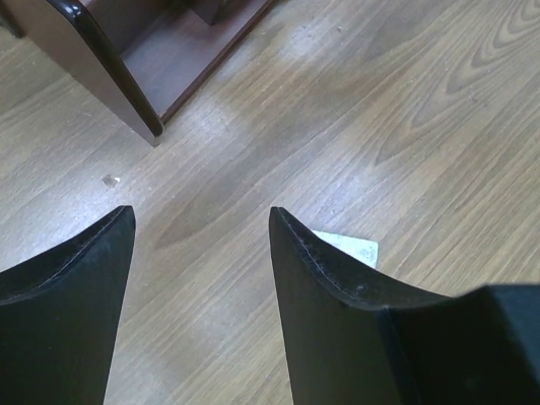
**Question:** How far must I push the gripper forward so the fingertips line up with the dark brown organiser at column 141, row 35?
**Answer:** 0.137 metres.

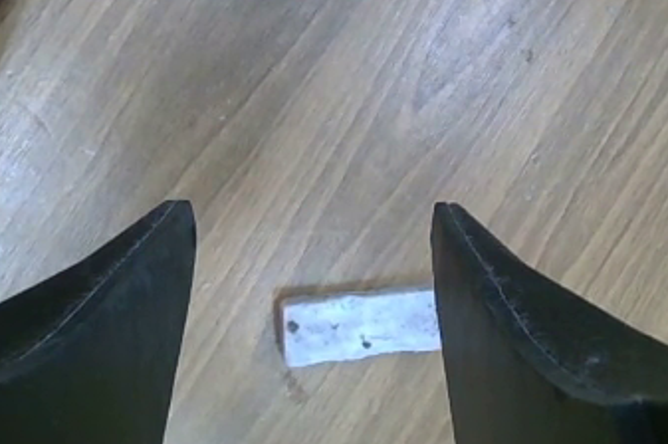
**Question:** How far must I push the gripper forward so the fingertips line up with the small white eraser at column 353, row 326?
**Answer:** 0.028 metres.

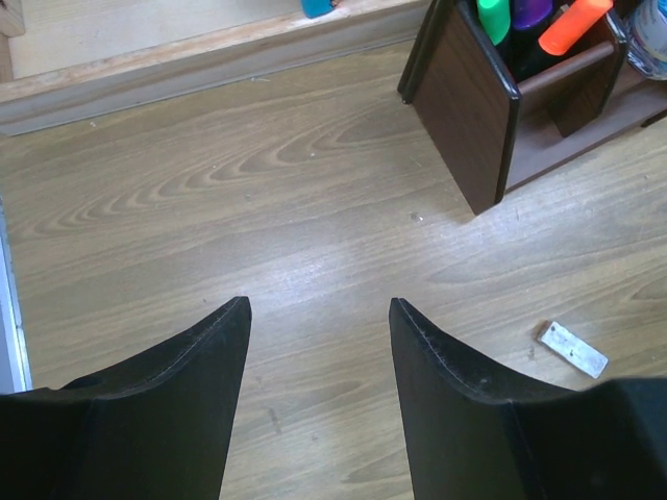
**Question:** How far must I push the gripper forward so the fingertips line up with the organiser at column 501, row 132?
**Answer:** 0.145 metres.

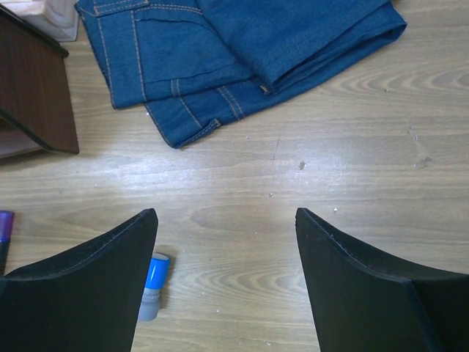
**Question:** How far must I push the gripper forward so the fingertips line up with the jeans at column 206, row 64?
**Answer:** 0.218 metres.

